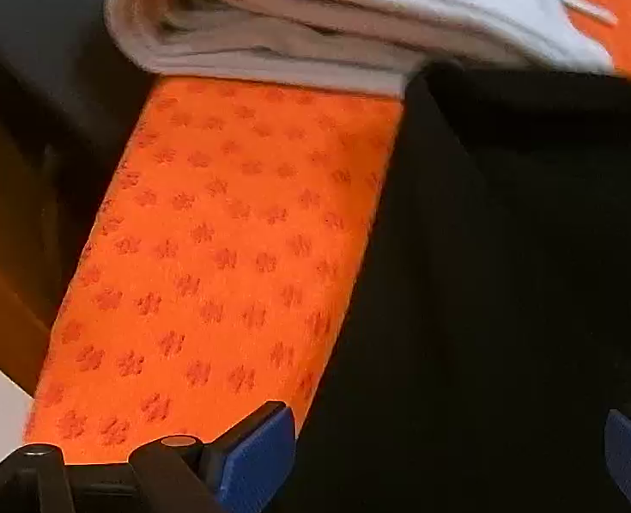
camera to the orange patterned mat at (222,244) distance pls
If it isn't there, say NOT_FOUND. 29.1 centimetres
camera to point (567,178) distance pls 31.2 centimetres
